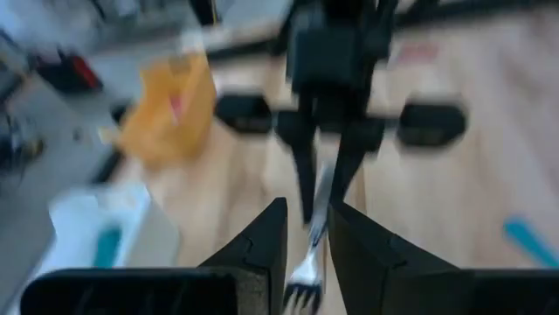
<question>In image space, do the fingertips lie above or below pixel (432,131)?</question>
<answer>The fingertips appear below pixel (432,131) in the image.</answer>
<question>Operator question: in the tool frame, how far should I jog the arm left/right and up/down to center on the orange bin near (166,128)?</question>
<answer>It's 171mm to the left and 36mm down.</answer>
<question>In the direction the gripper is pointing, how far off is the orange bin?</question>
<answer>About 283mm.</answer>
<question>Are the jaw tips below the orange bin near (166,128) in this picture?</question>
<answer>Yes.</answer>
